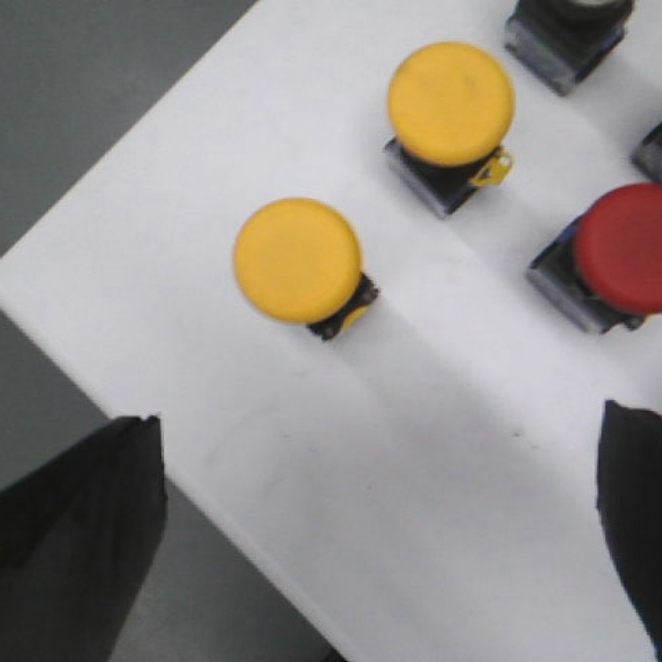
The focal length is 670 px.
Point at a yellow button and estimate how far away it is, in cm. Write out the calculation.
Location: (450, 97)
Edge pixels: (388, 104), (513, 104)
Span in the image = 513 - 388 = 125 px
Real span ≈ 3.7 cm
Distance = focal length × real span / span in the image = 670 × 3.7 / 125 = 19.8 cm
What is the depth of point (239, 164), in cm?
27.7
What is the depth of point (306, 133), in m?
0.277
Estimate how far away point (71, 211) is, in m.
0.277
